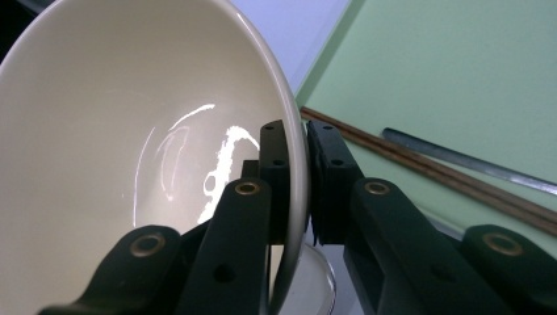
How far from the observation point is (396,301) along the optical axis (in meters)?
0.05

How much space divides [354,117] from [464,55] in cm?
8.8

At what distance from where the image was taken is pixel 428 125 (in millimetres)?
199

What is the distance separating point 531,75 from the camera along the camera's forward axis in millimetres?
186

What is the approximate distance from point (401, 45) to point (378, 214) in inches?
7.86

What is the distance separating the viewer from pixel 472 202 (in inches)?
7.03

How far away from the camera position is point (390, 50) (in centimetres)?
22.3

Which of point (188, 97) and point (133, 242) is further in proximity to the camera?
point (188, 97)

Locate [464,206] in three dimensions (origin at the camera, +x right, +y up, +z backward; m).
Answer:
(0.118, -0.031, -0.179)

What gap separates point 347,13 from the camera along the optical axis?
9.27 inches

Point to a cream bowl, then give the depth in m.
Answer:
[130, 131], 0.165 m

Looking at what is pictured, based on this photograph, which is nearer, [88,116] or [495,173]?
[88,116]

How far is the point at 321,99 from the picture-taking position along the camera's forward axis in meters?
0.23

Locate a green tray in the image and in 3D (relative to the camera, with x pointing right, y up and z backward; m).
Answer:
[459,64], at (0.129, 0.067, -0.203)

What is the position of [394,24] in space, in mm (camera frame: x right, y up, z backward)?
(93, 107, -227)

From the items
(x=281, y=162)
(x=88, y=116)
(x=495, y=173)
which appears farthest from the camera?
(x=495, y=173)

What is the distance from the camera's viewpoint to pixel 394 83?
215mm

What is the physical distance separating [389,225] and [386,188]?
0.02 meters

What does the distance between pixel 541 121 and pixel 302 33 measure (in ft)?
0.61
